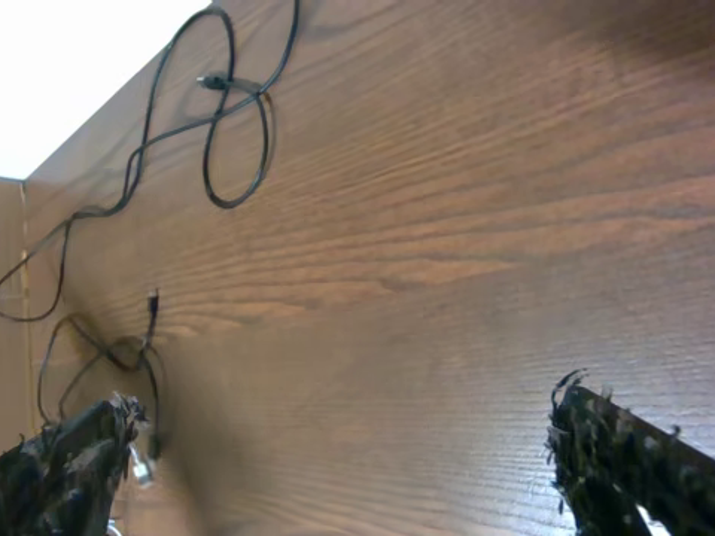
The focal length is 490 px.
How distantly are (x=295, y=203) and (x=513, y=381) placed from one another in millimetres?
230

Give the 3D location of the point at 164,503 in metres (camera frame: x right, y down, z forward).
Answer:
(-0.223, 0.273, 0.542)

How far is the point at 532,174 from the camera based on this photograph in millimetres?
304

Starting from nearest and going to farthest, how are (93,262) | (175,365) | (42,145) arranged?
(175,365) < (93,262) < (42,145)

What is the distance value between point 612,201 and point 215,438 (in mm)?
415

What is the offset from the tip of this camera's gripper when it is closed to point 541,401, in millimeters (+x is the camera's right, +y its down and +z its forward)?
(117, 46, 203)

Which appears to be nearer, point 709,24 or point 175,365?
point 709,24

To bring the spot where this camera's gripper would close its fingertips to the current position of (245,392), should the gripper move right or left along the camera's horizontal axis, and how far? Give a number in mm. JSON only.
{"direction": "left", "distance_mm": 103}

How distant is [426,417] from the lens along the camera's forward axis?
13.51 inches

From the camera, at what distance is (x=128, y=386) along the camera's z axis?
0.596 m

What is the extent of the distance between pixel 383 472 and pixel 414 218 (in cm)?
19.1

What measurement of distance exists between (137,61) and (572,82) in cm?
52.4

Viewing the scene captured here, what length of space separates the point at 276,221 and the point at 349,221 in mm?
85

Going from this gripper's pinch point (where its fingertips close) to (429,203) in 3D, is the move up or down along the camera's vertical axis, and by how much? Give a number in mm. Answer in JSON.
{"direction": "up", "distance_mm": 80}

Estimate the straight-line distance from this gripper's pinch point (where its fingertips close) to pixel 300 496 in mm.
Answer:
362

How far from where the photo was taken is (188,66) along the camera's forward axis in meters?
0.533

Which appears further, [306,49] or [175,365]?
[175,365]

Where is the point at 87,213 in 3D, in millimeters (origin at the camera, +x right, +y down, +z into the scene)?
(-398, -80, 681)

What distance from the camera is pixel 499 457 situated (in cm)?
31.2

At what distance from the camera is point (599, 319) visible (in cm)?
28.0

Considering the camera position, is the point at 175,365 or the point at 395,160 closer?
the point at 395,160

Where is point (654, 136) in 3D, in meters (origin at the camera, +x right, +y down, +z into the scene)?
(0.157, -0.070, 0.266)

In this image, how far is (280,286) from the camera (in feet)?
1.425

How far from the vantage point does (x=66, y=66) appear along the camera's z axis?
0.572 meters

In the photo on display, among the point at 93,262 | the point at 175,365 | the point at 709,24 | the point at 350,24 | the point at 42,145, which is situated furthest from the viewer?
the point at 42,145

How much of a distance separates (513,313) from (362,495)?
18.6cm

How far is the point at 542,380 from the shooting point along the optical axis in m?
0.298
